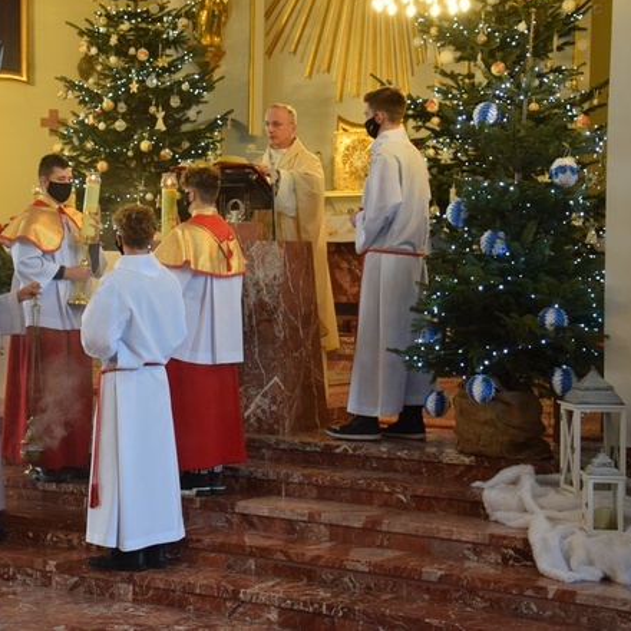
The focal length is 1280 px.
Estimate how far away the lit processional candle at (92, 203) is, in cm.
637.1
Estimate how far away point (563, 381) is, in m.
6.234
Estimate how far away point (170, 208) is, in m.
7.086
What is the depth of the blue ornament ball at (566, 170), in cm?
654.3
